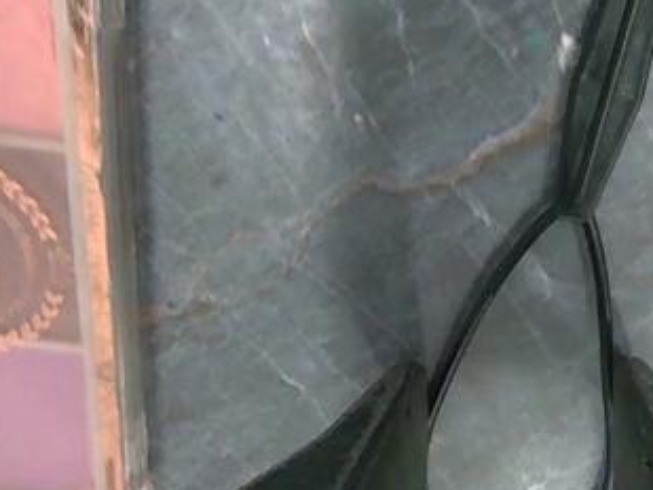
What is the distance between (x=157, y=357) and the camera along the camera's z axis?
0.516 ft

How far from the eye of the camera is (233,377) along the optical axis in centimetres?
15.6

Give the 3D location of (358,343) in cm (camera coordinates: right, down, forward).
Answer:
(0.6, 1.6, 15.0)

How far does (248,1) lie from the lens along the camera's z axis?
12.8 centimetres

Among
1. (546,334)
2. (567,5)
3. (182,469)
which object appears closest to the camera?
(567,5)

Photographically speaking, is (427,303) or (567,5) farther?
(427,303)

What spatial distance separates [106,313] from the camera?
144 mm

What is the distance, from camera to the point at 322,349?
0.496 feet

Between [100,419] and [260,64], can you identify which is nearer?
[260,64]

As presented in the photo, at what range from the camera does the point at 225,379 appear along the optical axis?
0.157 meters

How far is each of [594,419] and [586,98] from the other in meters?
0.057

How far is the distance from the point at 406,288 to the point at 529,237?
21 mm

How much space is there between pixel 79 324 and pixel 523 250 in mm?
67

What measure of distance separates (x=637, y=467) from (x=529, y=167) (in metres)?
0.047

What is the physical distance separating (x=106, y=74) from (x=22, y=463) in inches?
2.67

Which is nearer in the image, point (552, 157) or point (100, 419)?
point (552, 157)

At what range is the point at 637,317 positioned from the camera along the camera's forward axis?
0.456 ft

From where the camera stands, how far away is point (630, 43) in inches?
4.72

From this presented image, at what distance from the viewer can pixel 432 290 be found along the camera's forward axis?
0.469ft

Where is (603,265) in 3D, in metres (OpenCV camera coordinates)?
(0.042, 0.003, 0.136)

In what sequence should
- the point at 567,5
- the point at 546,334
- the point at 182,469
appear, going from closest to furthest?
the point at 567,5 < the point at 546,334 < the point at 182,469

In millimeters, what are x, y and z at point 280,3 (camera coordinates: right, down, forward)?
(-6, -32, 127)

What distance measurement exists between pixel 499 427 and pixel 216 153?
0.064m
